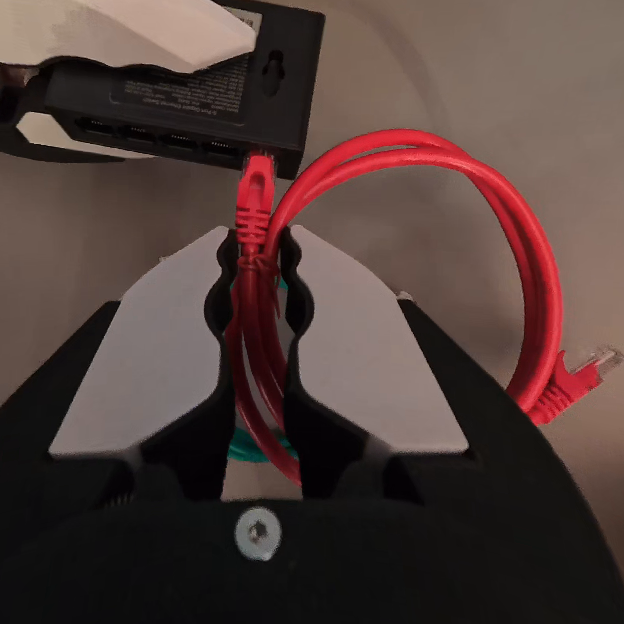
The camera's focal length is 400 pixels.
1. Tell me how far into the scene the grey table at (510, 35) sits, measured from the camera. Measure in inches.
8 inches
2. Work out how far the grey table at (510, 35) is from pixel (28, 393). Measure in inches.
10 inches
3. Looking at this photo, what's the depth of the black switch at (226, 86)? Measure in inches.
5 inches
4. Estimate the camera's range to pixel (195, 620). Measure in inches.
2 inches
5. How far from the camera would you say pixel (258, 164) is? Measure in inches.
5 inches
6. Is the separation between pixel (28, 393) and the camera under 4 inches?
Yes
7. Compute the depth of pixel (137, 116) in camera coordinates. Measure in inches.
4 inches
